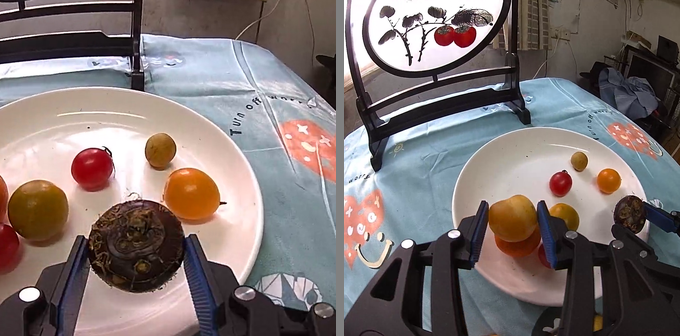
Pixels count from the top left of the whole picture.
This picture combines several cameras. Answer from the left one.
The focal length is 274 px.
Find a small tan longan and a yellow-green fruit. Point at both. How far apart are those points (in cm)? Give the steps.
Small tan longan: at (161, 150), depth ~ 22.2 cm
Yellow-green fruit: at (37, 211), depth ~ 15.6 cm
Difference in the image plane ~ 8.9 cm
Depth difference = 22.2 - 15.6 = 6.6 cm
Straight-line distance = sqrt(difference in the image plane**2 + depth difference**2) = sqrt(8.9**2 + 6.6**2) = 11.1 cm
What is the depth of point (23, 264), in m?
0.159
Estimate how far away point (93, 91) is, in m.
0.277
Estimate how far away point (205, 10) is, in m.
0.858
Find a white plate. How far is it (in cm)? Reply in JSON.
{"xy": [52, 124], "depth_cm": 26.5}
